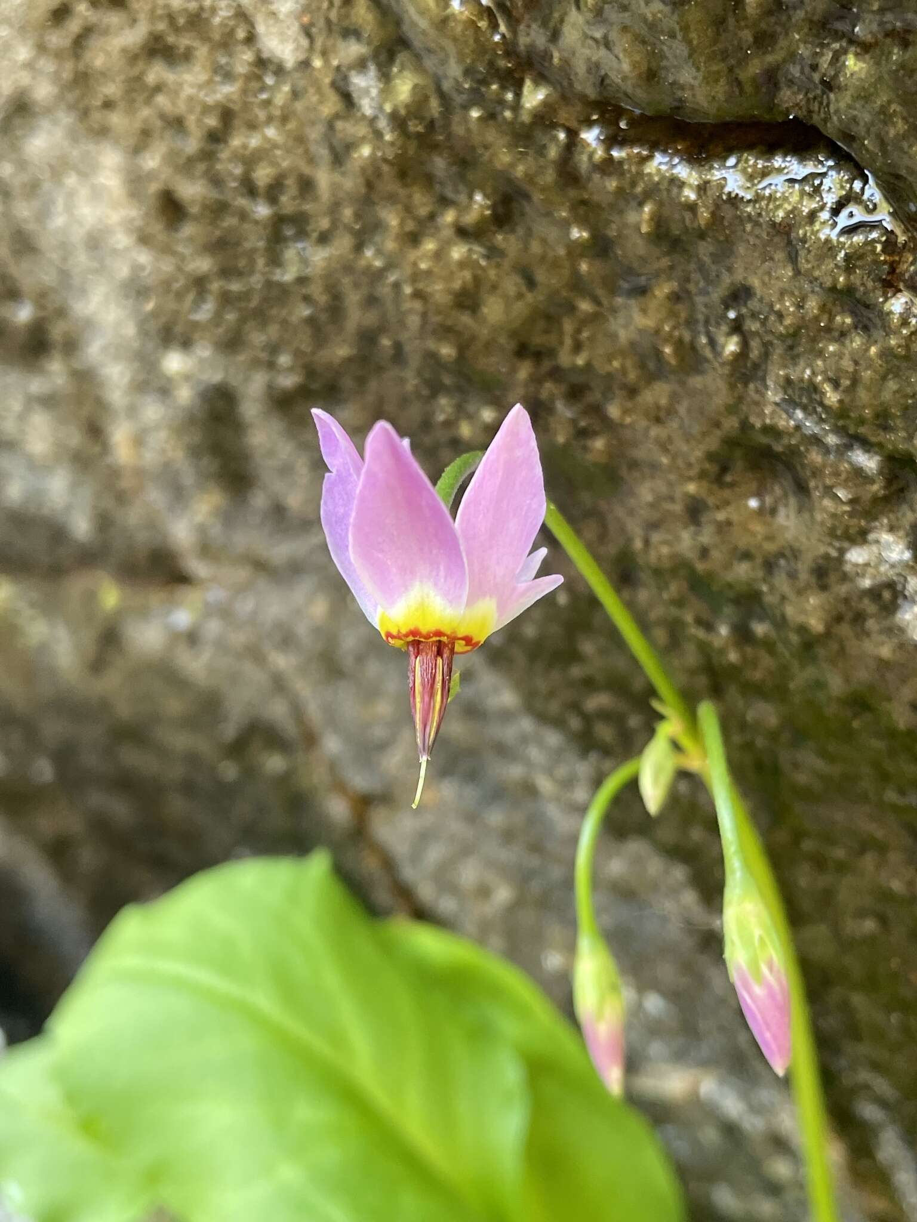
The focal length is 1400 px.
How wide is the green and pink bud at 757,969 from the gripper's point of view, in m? About 0.004 m
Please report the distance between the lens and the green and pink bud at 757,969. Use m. About 0.097 m
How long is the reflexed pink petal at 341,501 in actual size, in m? About 0.013 m
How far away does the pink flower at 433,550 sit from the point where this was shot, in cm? About 7.9 cm
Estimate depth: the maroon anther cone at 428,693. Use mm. About 87 mm
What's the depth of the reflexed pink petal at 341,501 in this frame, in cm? About 8.3 cm
